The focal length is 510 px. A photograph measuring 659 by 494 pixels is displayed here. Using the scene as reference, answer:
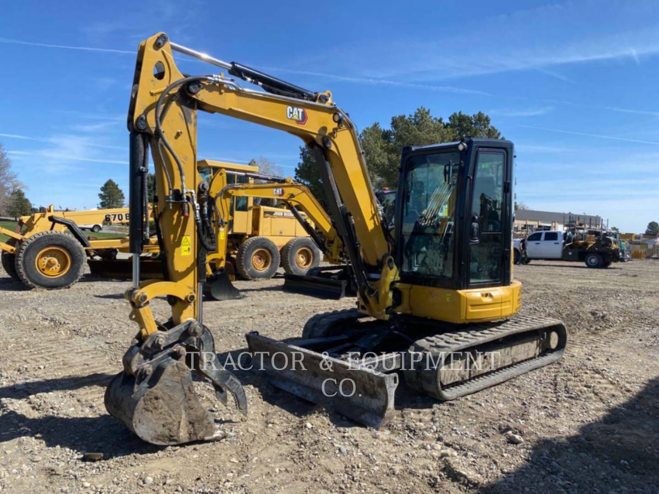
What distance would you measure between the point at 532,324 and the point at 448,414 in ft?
6.44

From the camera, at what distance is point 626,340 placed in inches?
307

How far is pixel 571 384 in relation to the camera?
18.2 ft

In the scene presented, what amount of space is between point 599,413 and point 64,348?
21.0 ft

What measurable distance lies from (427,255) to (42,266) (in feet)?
31.9

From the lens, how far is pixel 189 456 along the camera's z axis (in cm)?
379

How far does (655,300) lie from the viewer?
40.0ft

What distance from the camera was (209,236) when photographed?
14.1ft

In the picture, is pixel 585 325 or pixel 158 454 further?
pixel 585 325

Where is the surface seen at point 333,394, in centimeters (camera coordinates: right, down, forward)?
(4, 141, 484)

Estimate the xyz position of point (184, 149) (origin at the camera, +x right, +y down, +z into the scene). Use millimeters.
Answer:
(-1194, -803, 4180)

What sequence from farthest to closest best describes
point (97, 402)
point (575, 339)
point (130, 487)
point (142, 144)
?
1. point (575, 339)
2. point (97, 402)
3. point (142, 144)
4. point (130, 487)

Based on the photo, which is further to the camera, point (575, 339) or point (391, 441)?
point (575, 339)

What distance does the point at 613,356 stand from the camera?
6820mm

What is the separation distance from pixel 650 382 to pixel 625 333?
9.36 feet

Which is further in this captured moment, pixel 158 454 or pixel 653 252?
pixel 653 252

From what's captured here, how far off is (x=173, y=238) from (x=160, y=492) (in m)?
1.86

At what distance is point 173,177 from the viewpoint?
4105mm

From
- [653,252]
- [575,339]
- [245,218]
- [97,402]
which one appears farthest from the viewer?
[653,252]

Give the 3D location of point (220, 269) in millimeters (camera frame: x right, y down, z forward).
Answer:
(-2361, 480, 11000)

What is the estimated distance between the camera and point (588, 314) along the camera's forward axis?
380 inches

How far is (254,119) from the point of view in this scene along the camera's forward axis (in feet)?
15.3

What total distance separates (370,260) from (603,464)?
9.43 feet
